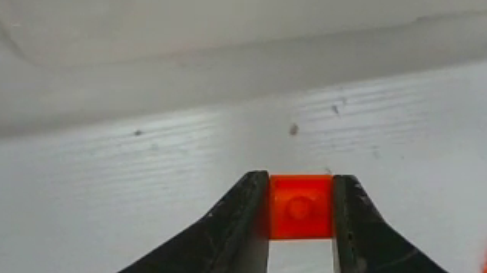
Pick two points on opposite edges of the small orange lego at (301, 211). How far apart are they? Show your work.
Physical size ≈ 1.5 cm
Endpoints: (301, 175), (301, 238)
Apparent size = 238 − 175 = 63 px
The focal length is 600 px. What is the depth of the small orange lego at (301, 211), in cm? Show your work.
Depth = focal length × physical size ÷ apparent size = 600 × 1.5 ÷ 63 = 14.3 cm
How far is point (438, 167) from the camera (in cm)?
30.7
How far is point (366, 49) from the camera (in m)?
0.310
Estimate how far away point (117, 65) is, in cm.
26.0
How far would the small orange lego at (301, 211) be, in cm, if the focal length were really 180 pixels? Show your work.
Depth = focal length × physical size ÷ apparent size = 180 × 1.5 ÷ 63 = 4.3 cm
